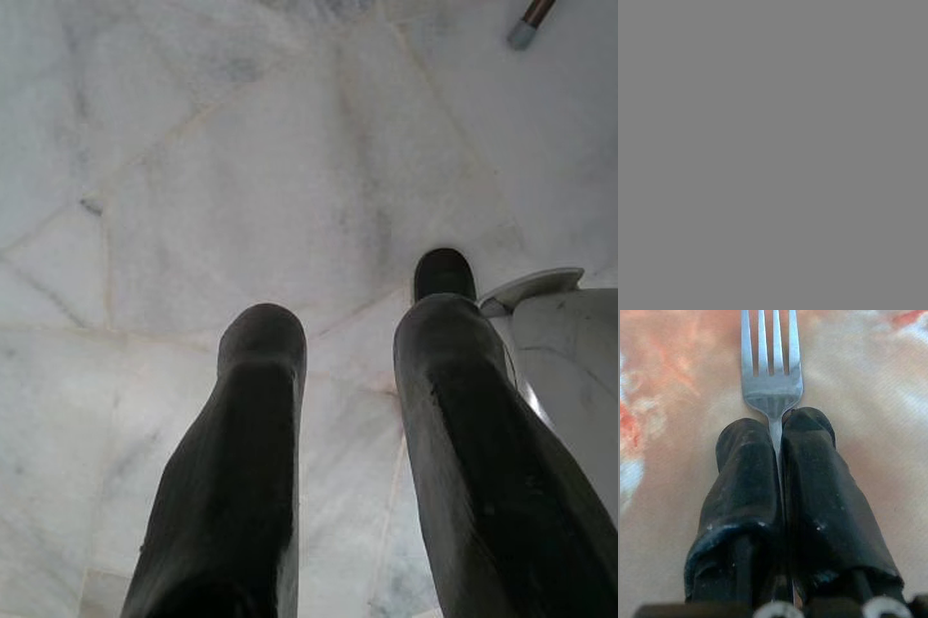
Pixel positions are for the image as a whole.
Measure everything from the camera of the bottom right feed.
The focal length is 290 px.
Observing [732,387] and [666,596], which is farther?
[732,387]

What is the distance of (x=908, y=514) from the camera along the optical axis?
9.0cm

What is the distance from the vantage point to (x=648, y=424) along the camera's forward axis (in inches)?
4.26

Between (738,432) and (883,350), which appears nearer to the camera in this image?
(738,432)

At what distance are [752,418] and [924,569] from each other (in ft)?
0.25

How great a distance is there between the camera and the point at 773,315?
0.420 ft

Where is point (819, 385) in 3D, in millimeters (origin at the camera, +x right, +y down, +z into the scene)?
(18, -31, 114)

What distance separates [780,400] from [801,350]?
0.089ft

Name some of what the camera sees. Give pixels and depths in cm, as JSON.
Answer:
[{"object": "silver metal fork", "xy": [773, 387], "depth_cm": 11.7}]

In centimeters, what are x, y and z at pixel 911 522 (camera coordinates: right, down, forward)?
(4.2, 1.8, 8.9)

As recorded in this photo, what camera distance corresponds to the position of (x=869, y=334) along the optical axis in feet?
0.41

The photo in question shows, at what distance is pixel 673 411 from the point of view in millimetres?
111

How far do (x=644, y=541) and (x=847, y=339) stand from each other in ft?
0.36

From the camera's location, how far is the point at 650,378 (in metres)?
0.12

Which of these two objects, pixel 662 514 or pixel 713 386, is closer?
pixel 662 514

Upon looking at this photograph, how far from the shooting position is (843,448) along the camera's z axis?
10.4cm

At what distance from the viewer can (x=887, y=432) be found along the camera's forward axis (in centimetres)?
10.4

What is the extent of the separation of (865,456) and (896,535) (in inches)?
1.10
